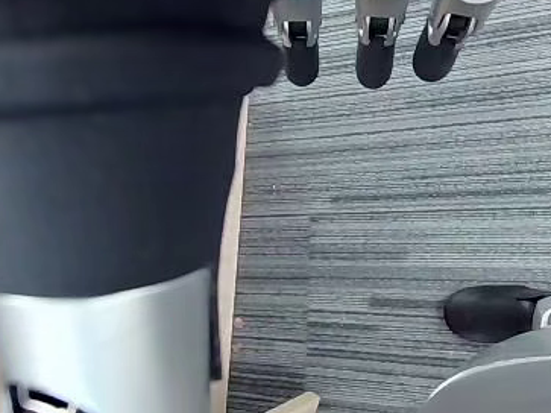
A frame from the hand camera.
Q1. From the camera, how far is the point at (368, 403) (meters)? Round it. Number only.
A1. 0.61

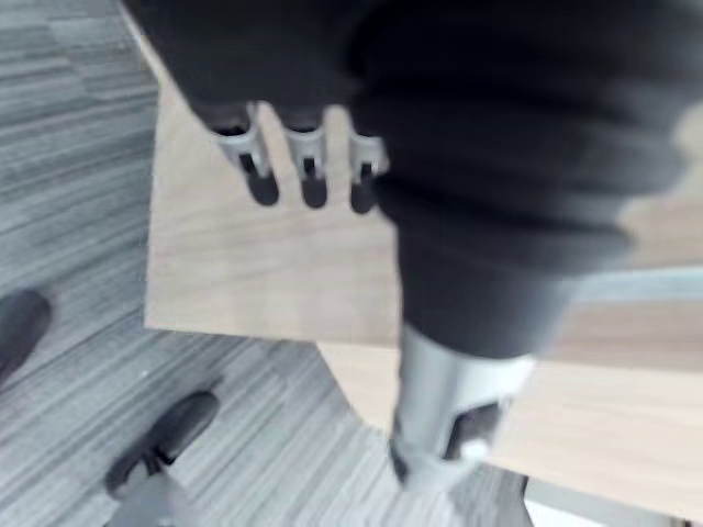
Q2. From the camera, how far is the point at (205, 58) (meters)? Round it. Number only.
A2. 0.07

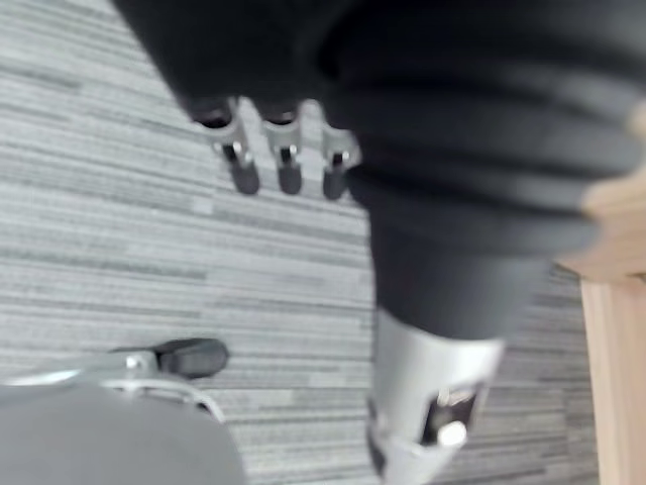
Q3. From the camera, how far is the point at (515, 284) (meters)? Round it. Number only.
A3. 0.06

